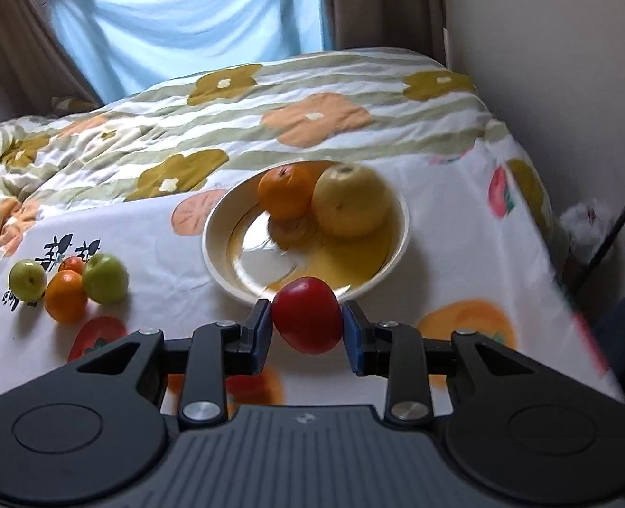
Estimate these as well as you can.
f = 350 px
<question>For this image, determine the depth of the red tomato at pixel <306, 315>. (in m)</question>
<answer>Close to 0.131 meters.</answer>
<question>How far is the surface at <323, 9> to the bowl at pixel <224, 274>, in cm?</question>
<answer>They're about 141.2 centimeters apart.</answer>
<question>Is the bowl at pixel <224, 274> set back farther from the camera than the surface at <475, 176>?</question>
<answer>no</answer>
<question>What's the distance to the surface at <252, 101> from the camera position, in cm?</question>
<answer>Roughly 100.9 centimeters from the viewpoint.</answer>
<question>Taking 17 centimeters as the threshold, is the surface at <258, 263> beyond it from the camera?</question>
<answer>yes</answer>
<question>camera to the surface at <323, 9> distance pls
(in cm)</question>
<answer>Close to 124.6 centimeters.</answer>
